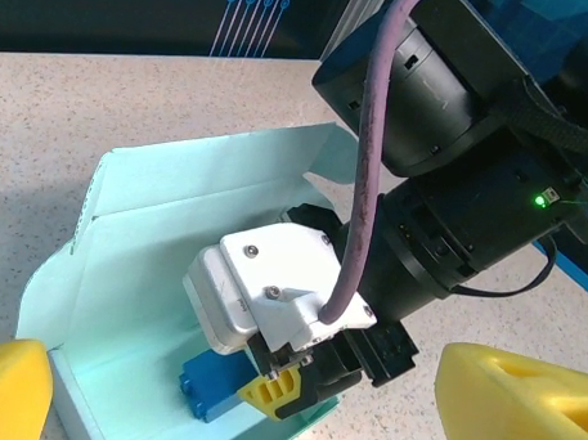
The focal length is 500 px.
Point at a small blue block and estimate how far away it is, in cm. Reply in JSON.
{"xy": [211, 380], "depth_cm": 30.9}
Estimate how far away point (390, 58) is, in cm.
16.5
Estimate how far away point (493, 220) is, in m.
0.216
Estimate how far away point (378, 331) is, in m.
0.244
